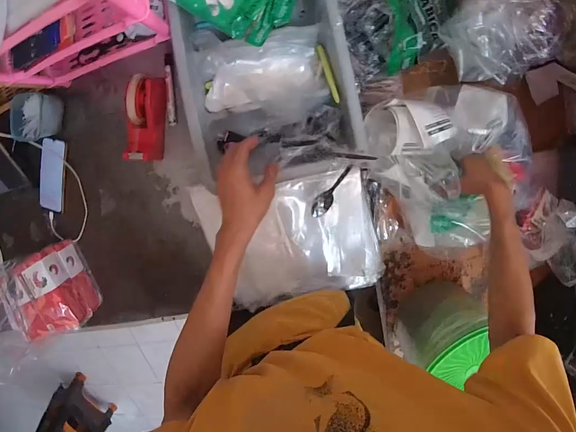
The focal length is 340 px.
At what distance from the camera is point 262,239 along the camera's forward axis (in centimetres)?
65.8

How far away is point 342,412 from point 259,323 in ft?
1.05

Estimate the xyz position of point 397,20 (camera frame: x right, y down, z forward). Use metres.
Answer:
(0.171, -0.312, 0.452)

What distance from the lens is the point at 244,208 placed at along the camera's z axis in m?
0.45

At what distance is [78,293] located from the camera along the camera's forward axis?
617mm

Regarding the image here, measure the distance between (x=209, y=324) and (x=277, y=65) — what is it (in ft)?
1.50

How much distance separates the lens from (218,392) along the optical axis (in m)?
0.36

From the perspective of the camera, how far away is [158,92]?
57.8 centimetres

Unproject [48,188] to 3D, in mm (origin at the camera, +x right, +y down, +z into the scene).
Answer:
(-545, -49, 615)

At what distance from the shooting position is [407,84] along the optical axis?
60.6 centimetres

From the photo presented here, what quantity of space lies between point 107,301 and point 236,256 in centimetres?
47.2

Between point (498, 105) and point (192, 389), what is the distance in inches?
27.13

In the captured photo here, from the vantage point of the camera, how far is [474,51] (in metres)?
0.45

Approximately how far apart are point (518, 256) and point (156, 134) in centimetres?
65.4

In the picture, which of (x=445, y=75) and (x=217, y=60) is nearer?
(x=217, y=60)

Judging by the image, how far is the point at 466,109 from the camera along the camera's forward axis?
1.753ft

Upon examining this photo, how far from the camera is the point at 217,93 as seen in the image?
0.58 m

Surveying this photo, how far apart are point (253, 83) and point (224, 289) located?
33.7cm

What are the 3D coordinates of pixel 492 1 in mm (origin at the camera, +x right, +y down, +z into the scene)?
(340, -361, 402)
